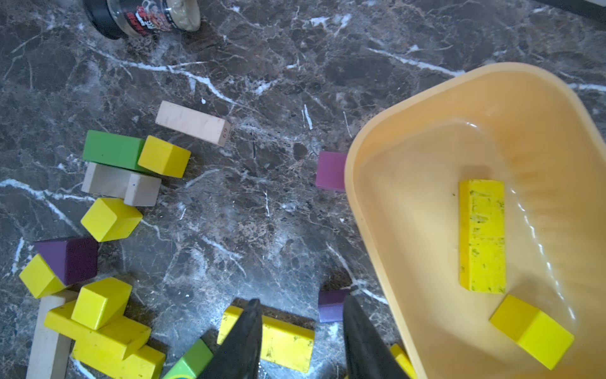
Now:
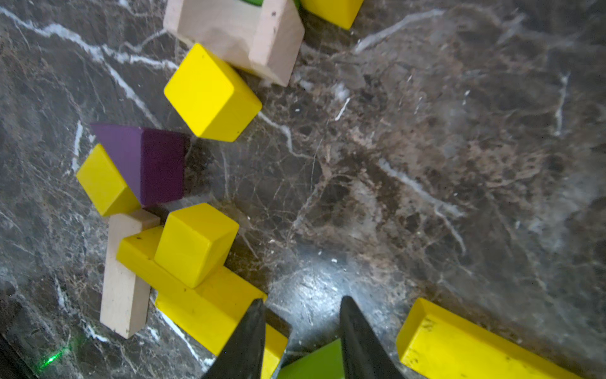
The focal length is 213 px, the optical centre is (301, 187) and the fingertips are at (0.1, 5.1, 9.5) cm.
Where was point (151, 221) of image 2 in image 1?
[71, 296]
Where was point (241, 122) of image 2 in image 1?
[130, 227]
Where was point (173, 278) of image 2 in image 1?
[83, 327]
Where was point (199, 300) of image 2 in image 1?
[100, 336]
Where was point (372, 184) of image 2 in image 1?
[201, 249]
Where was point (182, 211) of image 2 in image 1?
[91, 284]
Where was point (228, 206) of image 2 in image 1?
[125, 275]
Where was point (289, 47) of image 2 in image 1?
[151, 190]
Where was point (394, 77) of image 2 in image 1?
[204, 197]
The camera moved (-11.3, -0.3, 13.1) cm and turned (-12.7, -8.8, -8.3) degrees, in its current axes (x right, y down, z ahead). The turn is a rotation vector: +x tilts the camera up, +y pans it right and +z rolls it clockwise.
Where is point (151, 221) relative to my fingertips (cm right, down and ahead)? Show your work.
In image 1: (71, 296)
Lens distortion: small, but non-square pixels can throw off triangulation
Depth by eye ≈ 15.0 cm
Right of the camera ≈ -10.6 cm
Down from the camera ≈ 2.2 cm
Offset = (right, down, depth) − fingertips = (-10.6, 2.2, 15.0) − (0.1, 5.1, 9.5) = (-10.7, -2.9, 5.5) cm
Between the fingers? no
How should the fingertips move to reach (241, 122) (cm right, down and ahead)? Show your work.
In image 1: (130, 227)
Lens distortion: small
With the camera's turn undone = (130, 227) rotated by (12.7, 8.8, 8.3) degrees = (179, 158)
Disparity in x = 179 − 241 = -62 px
Pixels from centre = 179 − 301 = -122 px
Depth = (focal length × move right − pixels from centre × move ahead) ÷ disparity = (213 × (-11.3) − (-122) × 13.1) ÷ (-62) = (-2406.9 − (-1598.2)) ÷ (-62) = -808.7 ÷ (-62) = 13.0 cm
Right of the camera ≈ -3.7 cm
Down from the camera ≈ -3.8 cm
Offset = (right, down, depth) − fingertips = (-3.7, -3.8, 13.0) − (0.1, 5.1, 9.5) = (-3.8, -8.9, 3.5) cm
Between the fingers? no
